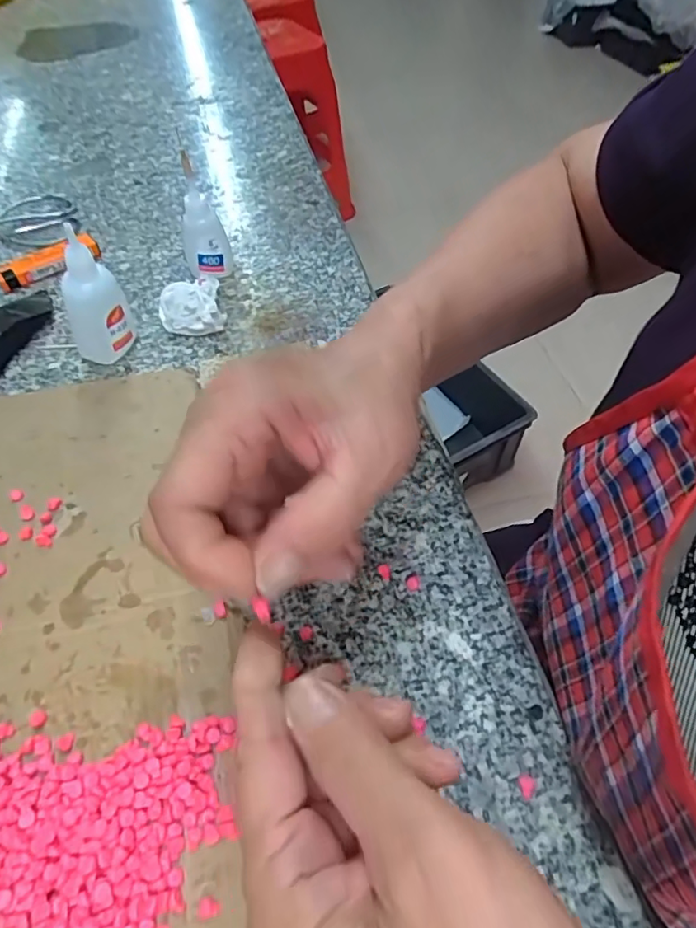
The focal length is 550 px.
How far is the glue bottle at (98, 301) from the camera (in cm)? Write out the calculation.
Endpoints: (69, 222), (105, 364)
Real size ≈ 9.5 cm
Apparent size = √((105 - 69)² + (364 - 222)²) = 146 px
Depth = focal length × real size / apparent size = 550 × 9.5 / 146 = 35.8 cm
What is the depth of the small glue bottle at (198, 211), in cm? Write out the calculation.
Endpoints: (180, 140), (214, 277)
Real size ≈ 10.5 cm
Apparent size = √((214 - 180)² + (277 - 140)²) = 141 px
Depth = focal length × real size / apparent size = 550 × 10.5 / 141 = 41.0 cm
